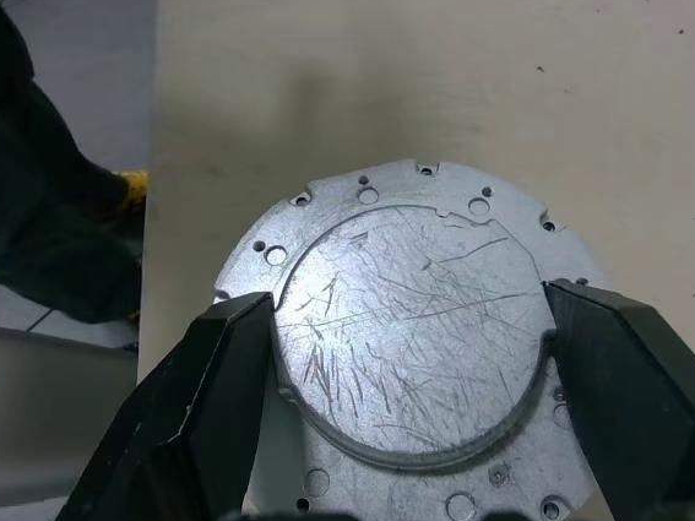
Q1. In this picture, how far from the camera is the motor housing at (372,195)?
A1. 0.111 m

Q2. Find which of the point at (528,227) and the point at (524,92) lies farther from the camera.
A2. The point at (524,92)

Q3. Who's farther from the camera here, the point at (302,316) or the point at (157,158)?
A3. The point at (157,158)

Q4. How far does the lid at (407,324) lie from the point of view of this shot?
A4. 0.096 m

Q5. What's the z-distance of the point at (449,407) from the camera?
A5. 0.088 m

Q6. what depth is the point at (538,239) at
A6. 0.103 m

